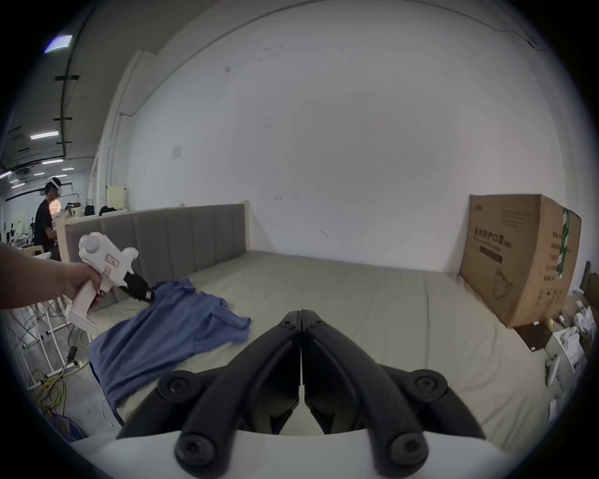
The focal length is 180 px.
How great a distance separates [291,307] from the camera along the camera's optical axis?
23.07 inches

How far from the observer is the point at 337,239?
108.6cm

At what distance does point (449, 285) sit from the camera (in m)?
0.668

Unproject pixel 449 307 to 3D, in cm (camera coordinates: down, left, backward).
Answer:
(26.8, -59.9, -50.4)

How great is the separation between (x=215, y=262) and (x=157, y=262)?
385mm

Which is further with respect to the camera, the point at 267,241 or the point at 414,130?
the point at 267,241

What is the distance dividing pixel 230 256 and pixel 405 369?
1113mm

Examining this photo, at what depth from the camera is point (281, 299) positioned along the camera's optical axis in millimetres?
638

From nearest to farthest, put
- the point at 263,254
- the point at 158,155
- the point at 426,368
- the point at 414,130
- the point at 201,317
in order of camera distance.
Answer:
the point at 426,368 < the point at 201,317 < the point at 414,130 < the point at 263,254 < the point at 158,155

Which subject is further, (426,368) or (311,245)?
(311,245)

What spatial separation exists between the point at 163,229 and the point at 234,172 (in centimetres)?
79.7

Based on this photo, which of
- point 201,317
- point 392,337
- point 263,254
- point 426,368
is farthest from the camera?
point 263,254

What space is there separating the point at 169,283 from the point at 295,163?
990 millimetres

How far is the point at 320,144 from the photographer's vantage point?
100.6cm

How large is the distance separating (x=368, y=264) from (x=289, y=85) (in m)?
1.391

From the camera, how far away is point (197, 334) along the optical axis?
0.394m

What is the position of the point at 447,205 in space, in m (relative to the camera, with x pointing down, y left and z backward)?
(-0.203, -0.867, -0.786)

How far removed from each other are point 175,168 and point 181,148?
0.239 meters

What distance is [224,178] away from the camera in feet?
4.382

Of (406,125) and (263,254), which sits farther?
(263,254)

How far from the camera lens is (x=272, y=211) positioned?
4.008ft

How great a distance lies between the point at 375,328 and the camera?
1.509ft

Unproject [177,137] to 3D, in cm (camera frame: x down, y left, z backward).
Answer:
(-119.5, 142.3, -151.5)
